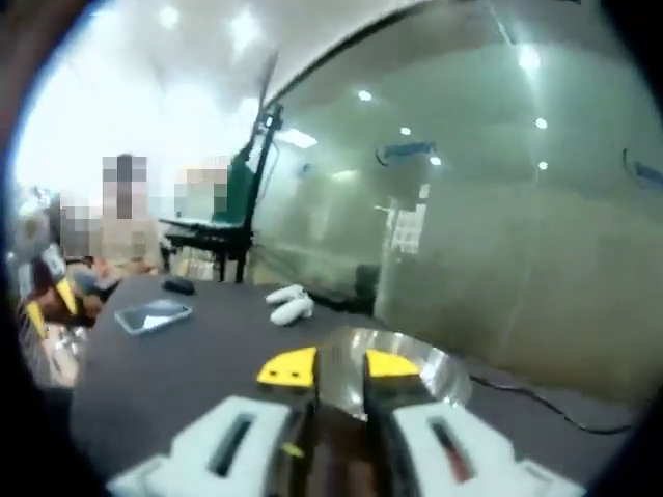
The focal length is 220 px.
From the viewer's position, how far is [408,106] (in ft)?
2.004

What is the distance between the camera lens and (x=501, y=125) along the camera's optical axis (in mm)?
365

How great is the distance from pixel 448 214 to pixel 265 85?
2.080 feet

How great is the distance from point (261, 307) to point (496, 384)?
1.885 ft

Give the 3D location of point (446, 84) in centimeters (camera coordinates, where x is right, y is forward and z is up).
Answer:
(36.3, 48.4, 53.4)

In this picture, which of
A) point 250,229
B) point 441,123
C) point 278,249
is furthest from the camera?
point 278,249

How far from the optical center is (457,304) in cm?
46.6

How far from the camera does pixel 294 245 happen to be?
3.704 ft

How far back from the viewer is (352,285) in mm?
773

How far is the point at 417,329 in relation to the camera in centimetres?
55.0

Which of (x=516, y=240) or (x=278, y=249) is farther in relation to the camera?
(x=278, y=249)

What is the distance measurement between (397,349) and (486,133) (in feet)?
1.830

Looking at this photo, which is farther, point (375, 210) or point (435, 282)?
point (375, 210)

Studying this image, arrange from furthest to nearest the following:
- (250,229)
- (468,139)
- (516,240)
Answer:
(250,229), (468,139), (516,240)

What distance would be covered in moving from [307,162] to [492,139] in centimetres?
91.1

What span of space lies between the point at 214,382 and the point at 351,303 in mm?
501

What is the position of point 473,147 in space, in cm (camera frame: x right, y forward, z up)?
(36.9, 44.1, 26.7)

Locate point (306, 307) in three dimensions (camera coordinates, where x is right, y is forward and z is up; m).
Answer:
(-0.061, 0.516, -0.143)

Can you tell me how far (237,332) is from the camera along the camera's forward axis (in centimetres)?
37.4

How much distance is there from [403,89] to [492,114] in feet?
1.238

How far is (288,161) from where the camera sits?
1.303 metres

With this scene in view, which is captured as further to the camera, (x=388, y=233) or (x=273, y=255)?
(x=273, y=255)

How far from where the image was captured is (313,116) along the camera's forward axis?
112.7 centimetres
